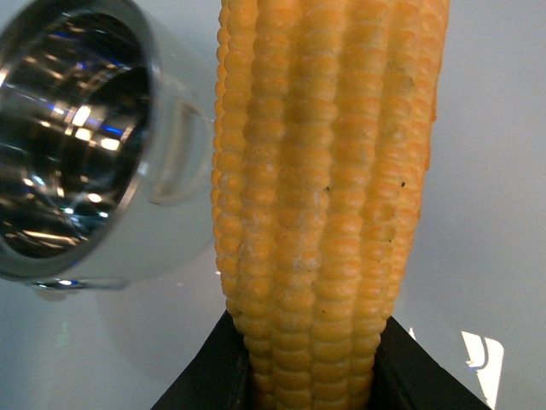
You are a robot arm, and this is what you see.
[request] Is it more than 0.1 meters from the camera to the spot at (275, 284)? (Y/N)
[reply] N
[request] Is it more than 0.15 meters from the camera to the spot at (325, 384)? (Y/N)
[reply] N
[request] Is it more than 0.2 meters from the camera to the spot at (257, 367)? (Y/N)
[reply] N
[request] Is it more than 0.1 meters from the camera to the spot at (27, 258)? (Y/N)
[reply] Y
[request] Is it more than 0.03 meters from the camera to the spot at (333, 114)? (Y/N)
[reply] Y
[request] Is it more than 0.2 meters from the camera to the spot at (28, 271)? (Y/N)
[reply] Y
